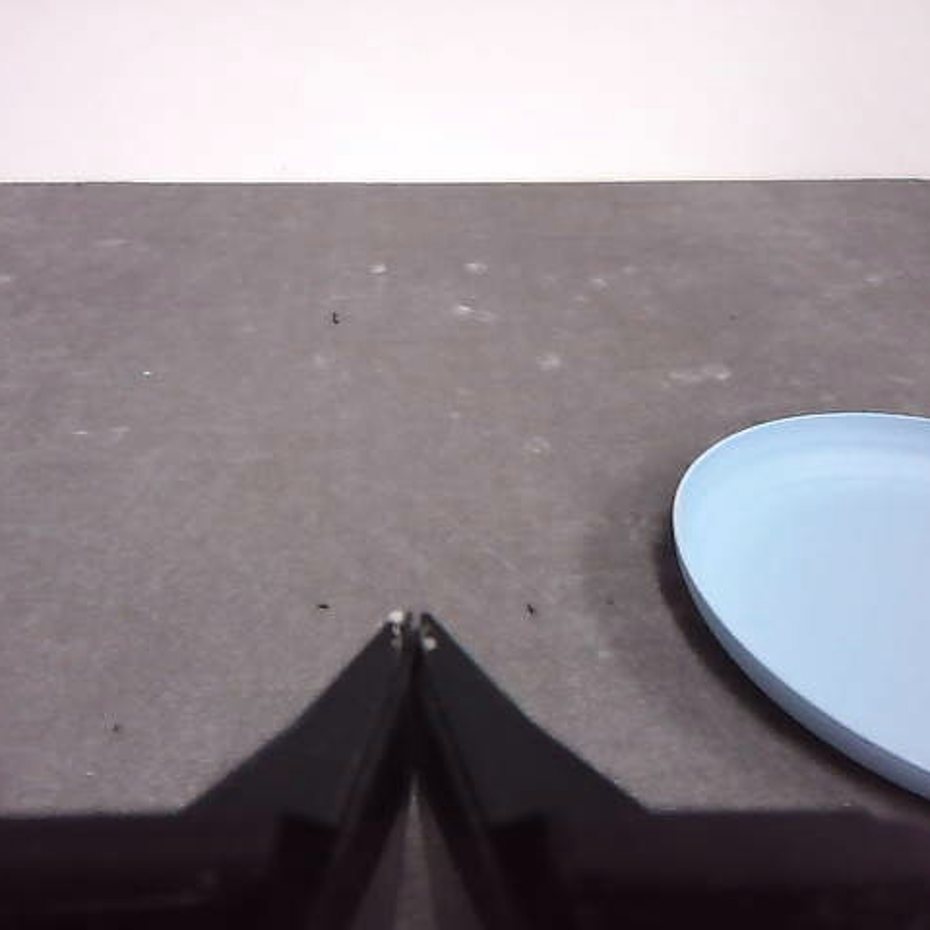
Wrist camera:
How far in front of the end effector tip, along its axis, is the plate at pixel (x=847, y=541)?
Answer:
roughly 196 millimetres
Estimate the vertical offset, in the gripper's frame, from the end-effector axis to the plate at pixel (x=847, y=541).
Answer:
down 75 millimetres
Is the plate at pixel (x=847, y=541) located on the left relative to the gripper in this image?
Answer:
no
